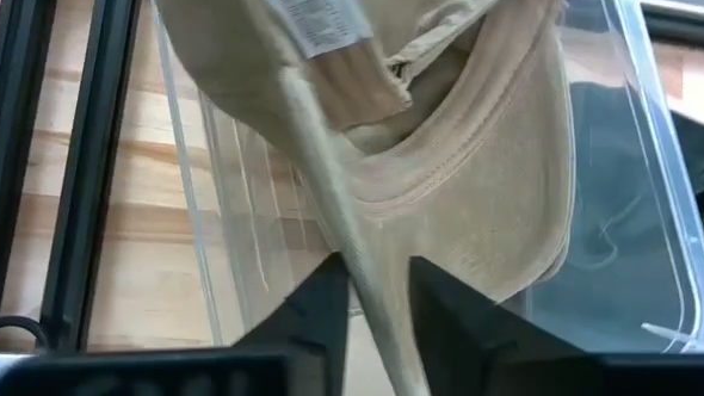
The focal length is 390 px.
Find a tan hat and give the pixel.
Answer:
(442, 128)

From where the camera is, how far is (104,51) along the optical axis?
0.264 meters

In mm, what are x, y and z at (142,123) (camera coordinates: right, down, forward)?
(-149, -53, 273)

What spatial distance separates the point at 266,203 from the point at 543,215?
7.08 inches

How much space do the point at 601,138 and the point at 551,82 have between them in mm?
165

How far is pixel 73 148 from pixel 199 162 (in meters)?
0.080

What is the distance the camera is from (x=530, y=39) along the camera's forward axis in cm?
18.0

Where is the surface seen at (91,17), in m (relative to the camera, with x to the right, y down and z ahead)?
(-0.185, -0.128, 0.271)

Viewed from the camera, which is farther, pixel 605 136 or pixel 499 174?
pixel 605 136

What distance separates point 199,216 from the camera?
0.272 m

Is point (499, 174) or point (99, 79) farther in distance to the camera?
point (99, 79)

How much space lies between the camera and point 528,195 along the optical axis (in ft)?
0.600

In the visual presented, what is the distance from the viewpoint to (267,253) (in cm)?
27.5

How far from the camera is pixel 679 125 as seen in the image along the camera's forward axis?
1.005 feet

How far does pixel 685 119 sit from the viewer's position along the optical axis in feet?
1.007

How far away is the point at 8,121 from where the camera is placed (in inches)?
9.66
